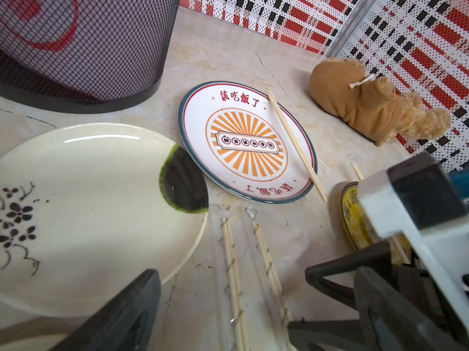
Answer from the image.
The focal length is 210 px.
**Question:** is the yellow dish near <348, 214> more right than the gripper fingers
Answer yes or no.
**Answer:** Yes.

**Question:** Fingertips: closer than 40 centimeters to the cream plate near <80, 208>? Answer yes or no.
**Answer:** Yes.

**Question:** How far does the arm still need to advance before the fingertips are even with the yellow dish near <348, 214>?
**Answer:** 17.9 centimeters.

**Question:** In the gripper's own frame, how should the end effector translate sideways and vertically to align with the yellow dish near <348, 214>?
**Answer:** Right by 13.4 centimeters; down by 11.8 centimeters.

